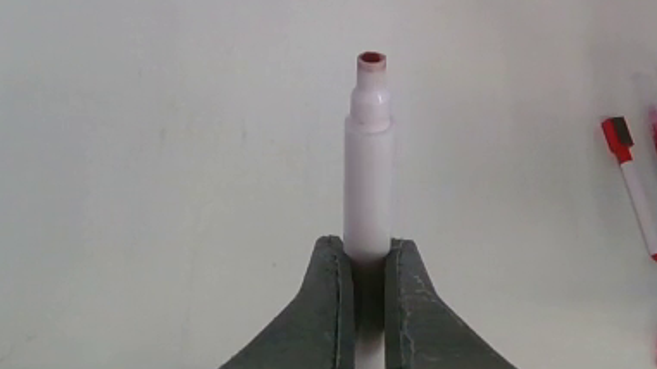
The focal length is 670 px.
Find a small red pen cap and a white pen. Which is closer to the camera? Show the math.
Small red pen cap: at (619, 140), depth ~ 46.8 cm
White pen: at (369, 140), depth ~ 11.3 cm
Comparison: 11.3 < 46.8
Answer: white pen
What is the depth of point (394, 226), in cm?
41.9
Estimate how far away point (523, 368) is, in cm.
40.4
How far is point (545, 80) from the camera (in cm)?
48.6
